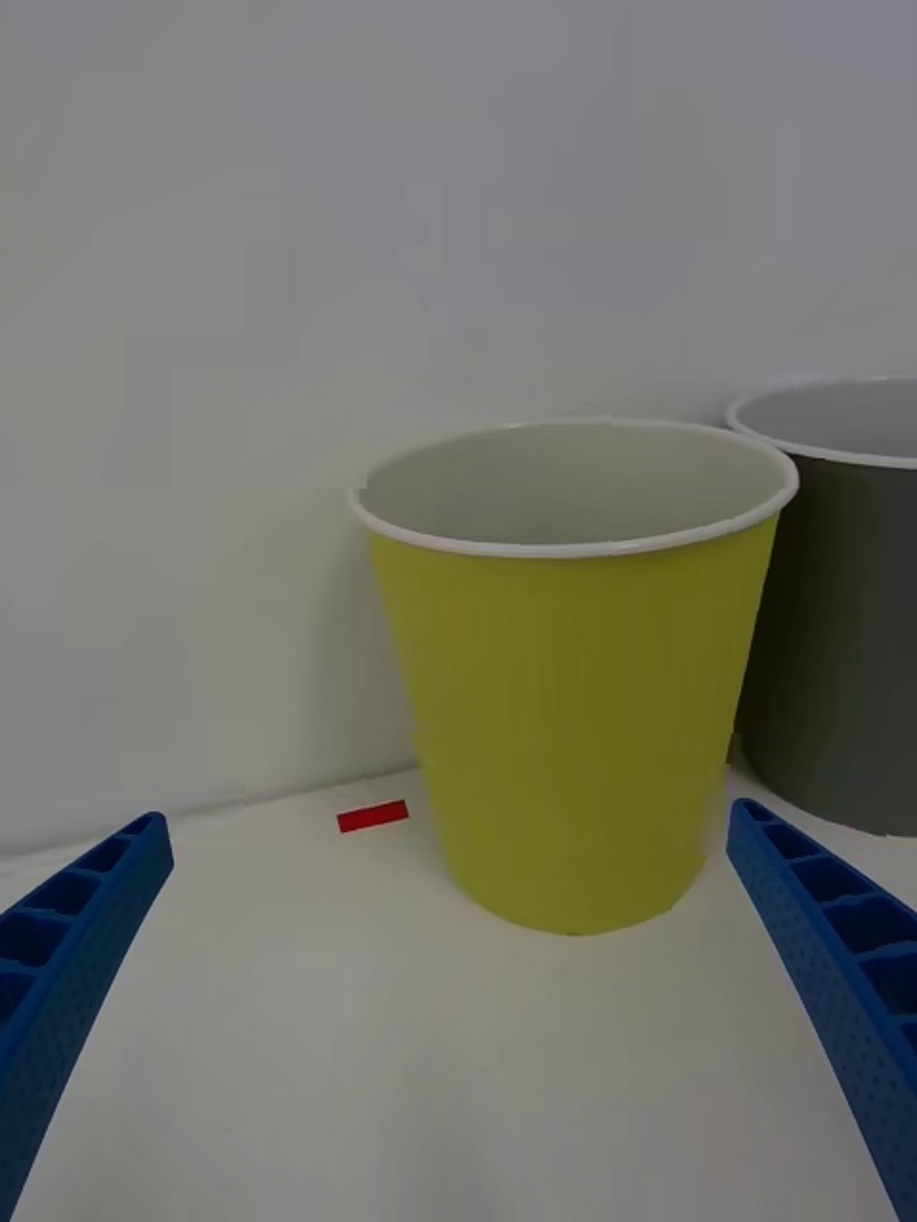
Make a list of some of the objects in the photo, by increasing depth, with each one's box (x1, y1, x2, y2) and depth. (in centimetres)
- yellow-green paper cup: [352, 420, 799, 934]; 28.7 cm
- dark gray cup: [728, 378, 917, 834]; 42.0 cm
- red tape strip: [338, 800, 409, 832]; 49.6 cm

